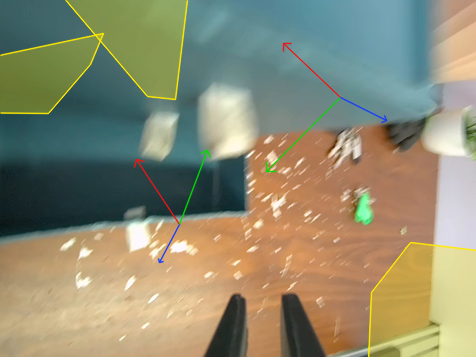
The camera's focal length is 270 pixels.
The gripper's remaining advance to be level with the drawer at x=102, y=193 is 13 centimetres.
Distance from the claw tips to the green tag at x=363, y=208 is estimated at 43 centimetres.
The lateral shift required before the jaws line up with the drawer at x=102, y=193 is 14 centimetres to the left.
